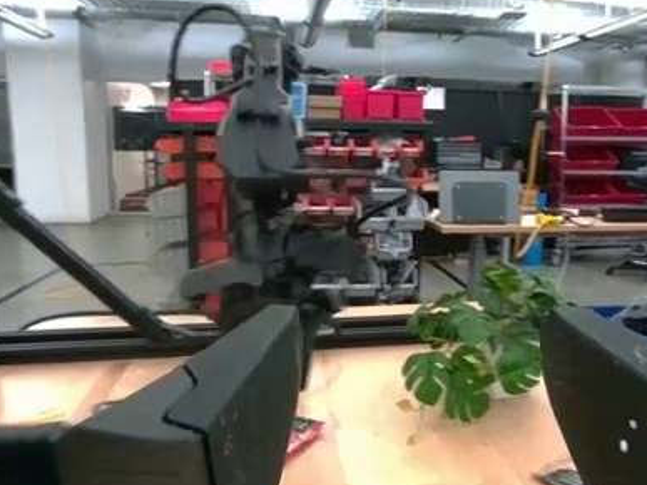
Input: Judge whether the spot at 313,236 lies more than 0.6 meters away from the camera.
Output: no
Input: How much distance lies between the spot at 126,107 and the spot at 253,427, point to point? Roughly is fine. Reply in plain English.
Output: The distance of the spot at 126,107 from the spot at 253,427 is about 5.67 meters.
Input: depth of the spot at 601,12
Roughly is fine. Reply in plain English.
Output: By my estimate, the spot at 601,12 is 4.71 meters from the camera.
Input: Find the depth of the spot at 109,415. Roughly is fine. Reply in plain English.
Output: Relative to the camera, the spot at 109,415 sits at a depth of 0.06 meters.
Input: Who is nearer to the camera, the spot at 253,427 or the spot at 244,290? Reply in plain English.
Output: Depth-wise, of the spot at 253,427 and the spot at 244,290, the nearer is the spot at 253,427.
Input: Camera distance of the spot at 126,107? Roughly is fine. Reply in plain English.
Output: The distance between the camera and the spot at 126,107 comes out to 5.27 meters.
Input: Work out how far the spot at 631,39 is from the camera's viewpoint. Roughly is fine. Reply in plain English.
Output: The spot at 631,39 sits 4.82 meters from the camera.
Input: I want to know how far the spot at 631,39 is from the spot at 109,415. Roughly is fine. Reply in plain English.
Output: In the real scene, the spot at 631,39 and the spot at 109,415 are separated by 5.92 meters, point to point.
